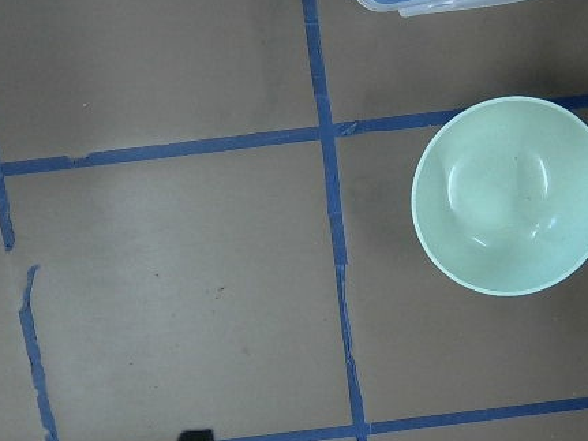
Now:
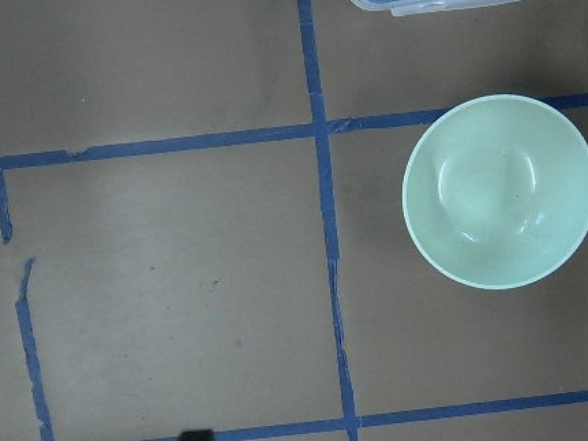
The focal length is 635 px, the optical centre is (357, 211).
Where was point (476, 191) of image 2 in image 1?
[487, 194]
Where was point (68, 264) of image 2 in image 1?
[72, 271]
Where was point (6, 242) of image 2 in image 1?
[8, 250]
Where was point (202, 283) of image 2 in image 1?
[208, 290]
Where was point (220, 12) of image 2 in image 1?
[223, 14]
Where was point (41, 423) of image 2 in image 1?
[47, 432]
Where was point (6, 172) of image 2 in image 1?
[7, 179]
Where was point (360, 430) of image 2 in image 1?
[370, 437]
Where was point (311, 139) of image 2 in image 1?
[318, 143]
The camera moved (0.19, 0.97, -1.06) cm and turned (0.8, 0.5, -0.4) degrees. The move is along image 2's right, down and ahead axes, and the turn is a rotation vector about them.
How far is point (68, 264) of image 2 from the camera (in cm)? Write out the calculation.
In image 1: (72, 271)
Lens distortion: small
With the camera's turn undone = (72, 271) rotated by (-0.8, -0.5, 0.4) degrees = (64, 278)
Disparity in y = 278 - 264 = 14 px
Pixels from centre = 278 - 211 = 67 px
Depth = (focal length · move down - pixels from centre · move ahead) / disparity = (635 · 0.97 - 67 · (-1.06)) / 14 = (615.95 - (-71.02)) / 14 = 686.97 / 14 = 49.1 cm
